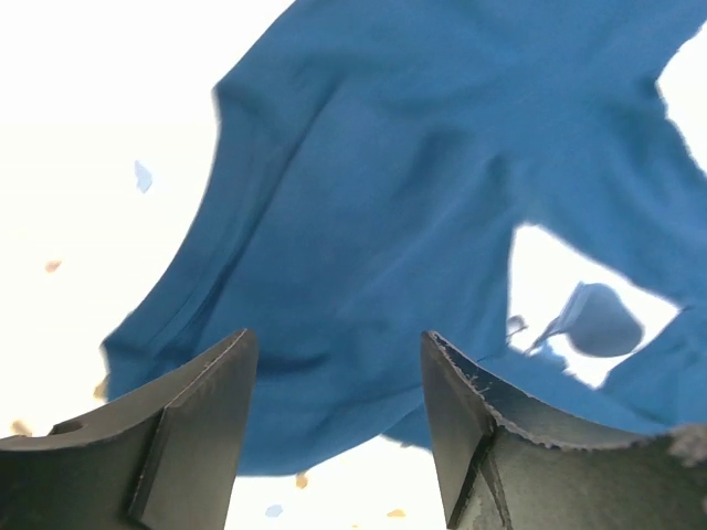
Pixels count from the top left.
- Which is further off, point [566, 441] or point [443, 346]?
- Point [443, 346].
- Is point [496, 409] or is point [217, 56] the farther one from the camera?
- Point [217, 56].
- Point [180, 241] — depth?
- 21.9cm.
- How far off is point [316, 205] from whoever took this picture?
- 23.6cm.
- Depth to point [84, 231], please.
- 20.3cm.
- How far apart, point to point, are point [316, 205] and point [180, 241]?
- 7.3cm.
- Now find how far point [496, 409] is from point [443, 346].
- 4.4cm.
